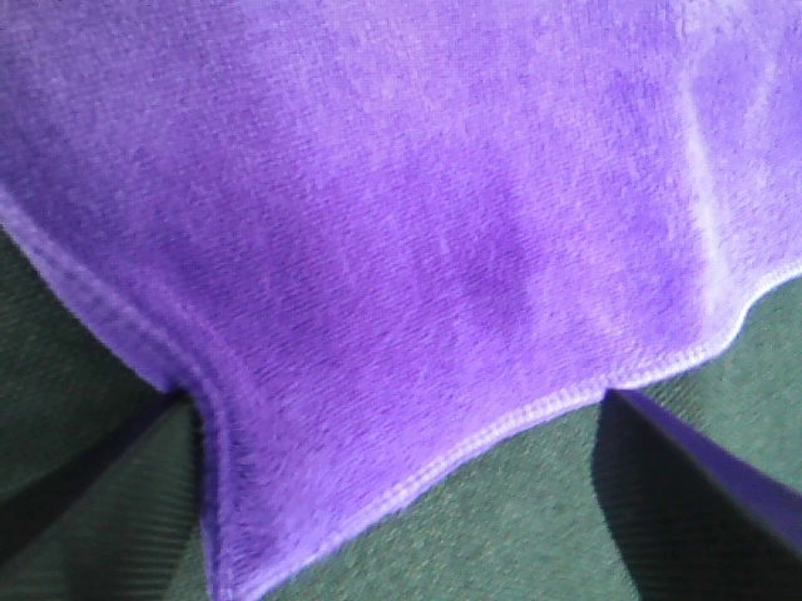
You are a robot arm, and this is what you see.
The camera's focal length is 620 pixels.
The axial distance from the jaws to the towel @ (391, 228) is 1.9 centimetres.
